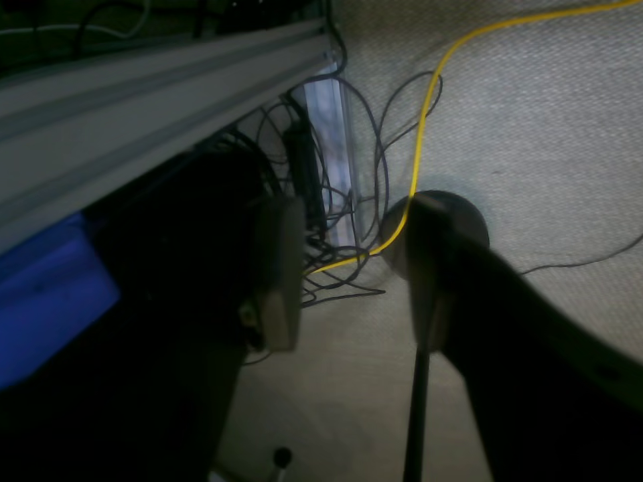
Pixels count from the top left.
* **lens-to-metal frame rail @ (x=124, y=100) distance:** 0.219m
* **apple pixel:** no apple visible
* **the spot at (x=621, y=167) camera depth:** 0.542m
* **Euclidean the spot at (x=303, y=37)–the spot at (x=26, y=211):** 0.370m
